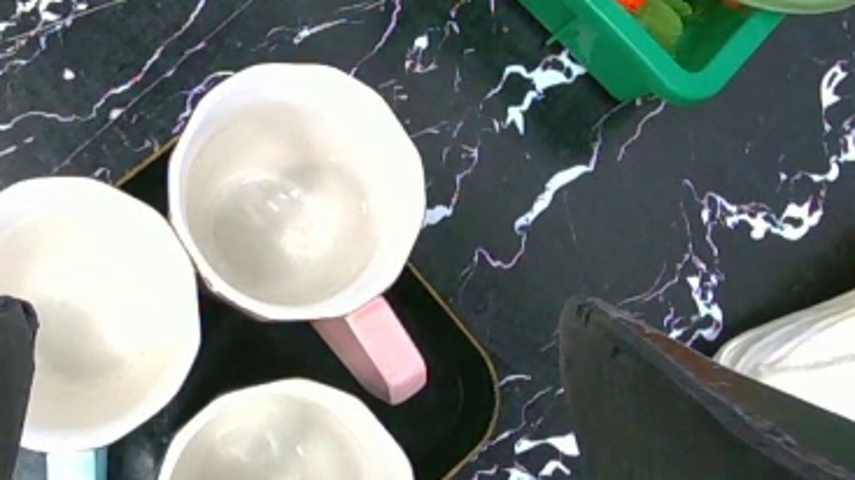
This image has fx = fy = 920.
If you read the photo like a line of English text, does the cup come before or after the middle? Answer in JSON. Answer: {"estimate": "before"}
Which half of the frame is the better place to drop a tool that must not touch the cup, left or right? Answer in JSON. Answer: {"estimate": "right"}
